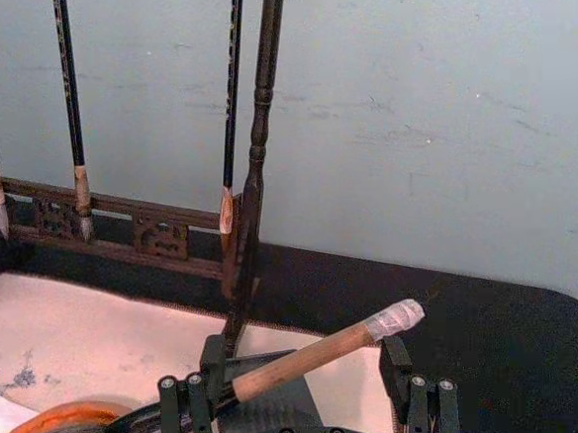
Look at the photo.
Question: Estimate how far from the lens the handle @ (318,356) is. I need it in inches. Tell me briefly.
Answer: Close to 8.2 inches.

Question: Which of pixel (330,350) and pixel (419,156) is the camera farther from? Tell me briefly.
Answer: The farther one is pixel (419,156).

Question: Find the distance between pixel (530,281) and the camera. I need it in inches. Tell me briefly.
Answer: I'd say 18.6 inches.

Question: Compute the depth of pixel (470,9) in camera coordinates. I need it in inches. Tell me briefly.
Answer: Maybe 14.4 inches.

Question: Roughly how far is the handle @ (318,356) from pixel (419,156) in the actual scene? I need it in inches. Tell me briefly.
Answer: Around 11.4 inches, point to point.

Question: Give me the direct distance from pixel (470,9) to pixel (330,350). I need it in inches. Tell me briefly.
Answer: Best guess: 13.5 inches.

Question: Which is nearer to the camera, would you say: pixel (134,377) or pixel (452,262)? Tell me briefly.
Answer: Should be pixel (134,377).

